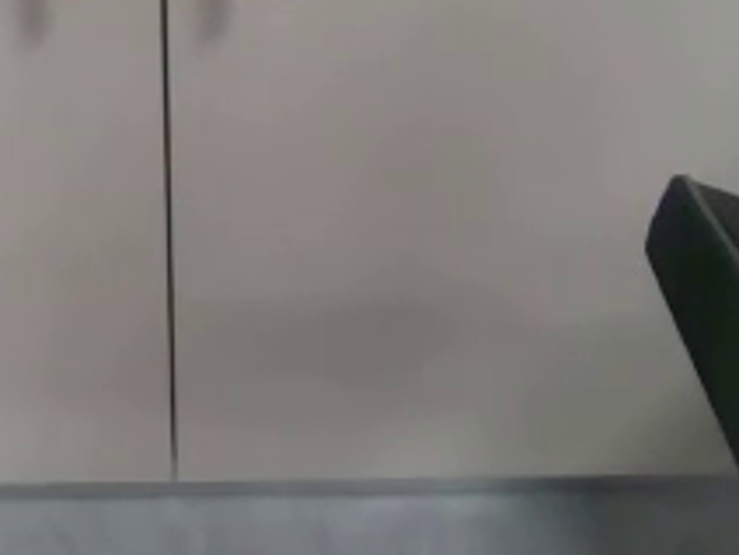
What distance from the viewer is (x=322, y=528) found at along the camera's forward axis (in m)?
0.890

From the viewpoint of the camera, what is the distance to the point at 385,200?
23.50 inches

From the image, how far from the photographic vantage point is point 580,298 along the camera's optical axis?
691 mm

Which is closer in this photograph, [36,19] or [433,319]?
[36,19]

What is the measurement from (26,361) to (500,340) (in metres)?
0.281

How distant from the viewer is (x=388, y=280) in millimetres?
649

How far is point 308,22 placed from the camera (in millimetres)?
501

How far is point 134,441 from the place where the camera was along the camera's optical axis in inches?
28.98

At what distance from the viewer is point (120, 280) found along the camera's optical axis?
61.1 cm

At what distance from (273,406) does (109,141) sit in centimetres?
25.2

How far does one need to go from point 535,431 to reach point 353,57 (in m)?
0.358

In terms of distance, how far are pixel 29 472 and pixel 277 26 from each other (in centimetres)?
38.8

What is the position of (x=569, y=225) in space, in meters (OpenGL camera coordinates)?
(0.101, 0.028, -0.636)

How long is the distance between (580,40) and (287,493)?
0.482 metres

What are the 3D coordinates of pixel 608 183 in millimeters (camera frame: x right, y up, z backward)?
(116, 48, -616)

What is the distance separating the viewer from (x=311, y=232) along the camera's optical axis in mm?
607

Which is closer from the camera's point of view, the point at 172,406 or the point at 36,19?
the point at 36,19

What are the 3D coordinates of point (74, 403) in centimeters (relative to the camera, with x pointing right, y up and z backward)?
(-18.3, -7.7, -69.1)

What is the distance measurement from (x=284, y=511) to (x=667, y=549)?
0.294 m

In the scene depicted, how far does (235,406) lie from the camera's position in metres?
0.722
